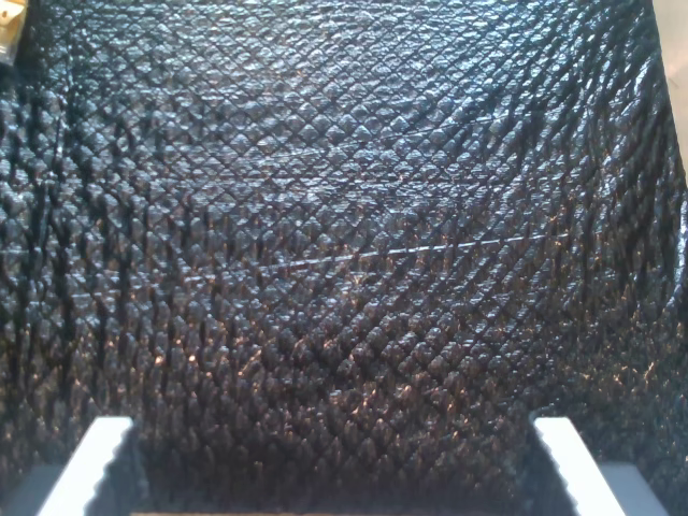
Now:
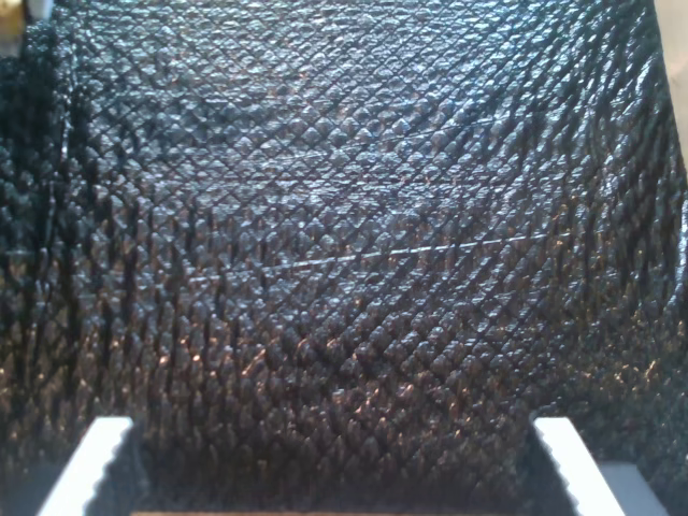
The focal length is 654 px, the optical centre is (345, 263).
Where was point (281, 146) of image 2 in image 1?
[277, 143]
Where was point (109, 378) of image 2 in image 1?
[103, 379]
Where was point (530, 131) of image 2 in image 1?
[529, 130]
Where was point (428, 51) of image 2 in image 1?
[426, 48]
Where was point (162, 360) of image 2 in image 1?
[158, 360]
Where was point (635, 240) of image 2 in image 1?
[634, 241]
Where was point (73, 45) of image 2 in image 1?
[69, 45]
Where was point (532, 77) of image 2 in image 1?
[531, 76]
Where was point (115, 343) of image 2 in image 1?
[110, 343]
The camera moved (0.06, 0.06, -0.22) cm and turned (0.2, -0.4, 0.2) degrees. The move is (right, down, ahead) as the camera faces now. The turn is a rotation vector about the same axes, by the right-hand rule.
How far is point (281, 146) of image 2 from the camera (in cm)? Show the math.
In image 1: (277, 143)
Lens distortion: small
Corrected for the turn = (277, 143) rotated by (-0.2, 0.4, -0.2) degrees = (281, 146)
Shift in x = 281 - 281 = 0 px, too small to triangulate
Estimated depth ≈ 29.6 cm
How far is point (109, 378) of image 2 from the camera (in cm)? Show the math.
In image 1: (103, 379)
Lens distortion: small
Corrected for the turn = (103, 379) rotated by (-0.2, 0.4, -0.2) degrees = (108, 382)
Shift in y = 382 - 378 = 4 px, too small to triangulate
Estimated depth ≈ 25.0 cm
